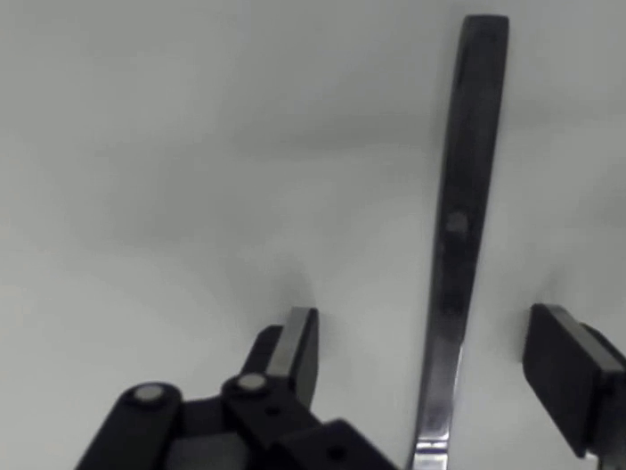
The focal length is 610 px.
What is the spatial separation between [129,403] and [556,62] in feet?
0.385

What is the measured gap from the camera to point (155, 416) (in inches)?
4.21

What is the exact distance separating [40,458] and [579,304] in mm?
149

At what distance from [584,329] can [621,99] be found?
0.177 feet

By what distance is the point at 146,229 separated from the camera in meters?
0.147

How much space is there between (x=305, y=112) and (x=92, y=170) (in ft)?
0.170

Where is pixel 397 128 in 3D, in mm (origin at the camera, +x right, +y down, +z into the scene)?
(20, -25, 143)

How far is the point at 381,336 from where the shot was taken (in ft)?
0.516

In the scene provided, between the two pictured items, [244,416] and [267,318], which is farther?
[267,318]

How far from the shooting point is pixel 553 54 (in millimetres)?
141

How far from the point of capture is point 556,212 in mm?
151

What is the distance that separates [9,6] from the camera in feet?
0.435

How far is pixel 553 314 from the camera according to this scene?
5.80 inches

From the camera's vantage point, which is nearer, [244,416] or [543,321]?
[244,416]

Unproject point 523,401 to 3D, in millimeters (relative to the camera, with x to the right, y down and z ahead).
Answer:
(57, 45, 164)

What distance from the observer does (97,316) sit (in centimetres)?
15.2
